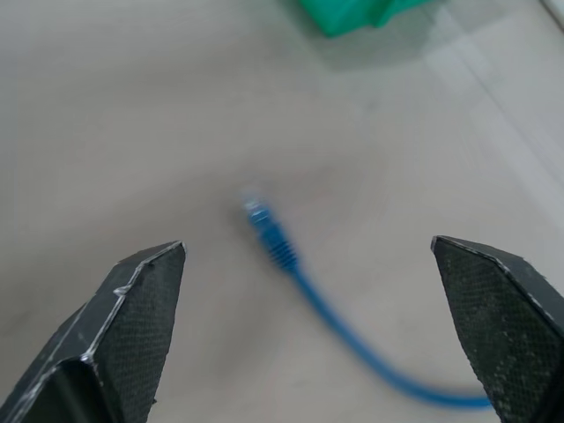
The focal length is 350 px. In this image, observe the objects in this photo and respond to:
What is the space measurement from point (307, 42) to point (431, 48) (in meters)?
0.10

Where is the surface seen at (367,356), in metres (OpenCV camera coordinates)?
(0.037, 0.059, 0.141)

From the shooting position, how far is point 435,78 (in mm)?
233

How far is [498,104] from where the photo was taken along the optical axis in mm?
242

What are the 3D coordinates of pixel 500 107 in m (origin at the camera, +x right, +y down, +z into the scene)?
(0.158, -0.074, 0.242)

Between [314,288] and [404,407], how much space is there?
5.8cm

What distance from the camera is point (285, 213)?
158mm

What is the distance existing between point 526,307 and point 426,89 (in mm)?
196

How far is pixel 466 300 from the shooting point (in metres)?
0.08

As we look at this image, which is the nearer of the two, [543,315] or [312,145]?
[543,315]

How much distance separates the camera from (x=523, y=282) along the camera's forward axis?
66 mm

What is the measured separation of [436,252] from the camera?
0.328 feet

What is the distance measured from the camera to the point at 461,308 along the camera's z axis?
0.09 meters

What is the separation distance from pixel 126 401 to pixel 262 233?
9.3 centimetres

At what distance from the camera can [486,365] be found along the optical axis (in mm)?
75

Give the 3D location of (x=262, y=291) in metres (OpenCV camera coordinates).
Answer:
(-0.006, 0.032, 0.139)

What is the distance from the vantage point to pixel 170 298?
88 millimetres

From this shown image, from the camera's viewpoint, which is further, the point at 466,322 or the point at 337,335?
the point at 337,335

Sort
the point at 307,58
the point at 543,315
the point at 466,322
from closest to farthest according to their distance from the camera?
the point at 543,315 → the point at 466,322 → the point at 307,58

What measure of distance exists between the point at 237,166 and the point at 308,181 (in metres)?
0.04

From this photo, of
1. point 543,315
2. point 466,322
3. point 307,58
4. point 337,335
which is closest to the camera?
point 543,315

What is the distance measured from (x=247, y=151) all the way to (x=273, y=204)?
3.0 centimetres

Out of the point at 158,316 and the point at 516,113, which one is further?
the point at 516,113
